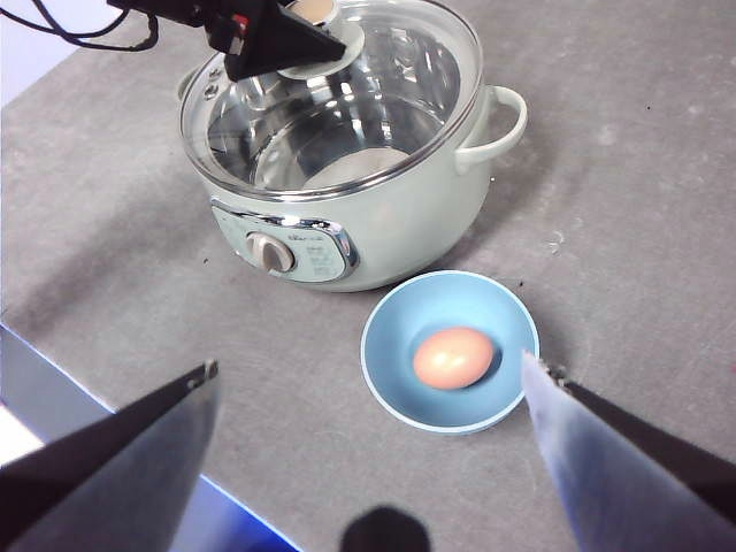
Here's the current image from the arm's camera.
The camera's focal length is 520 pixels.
(1) Tearing strips off a print of this image starting at its bottom, which of the egg at (451, 358) or the steamer is torn away first?
Solution: the egg
(2) Suppose the wrist-camera picture is spun 180 degrees. Of the egg at (451, 358) or the steamer, which ends up closer to the image's top?
Solution: the egg
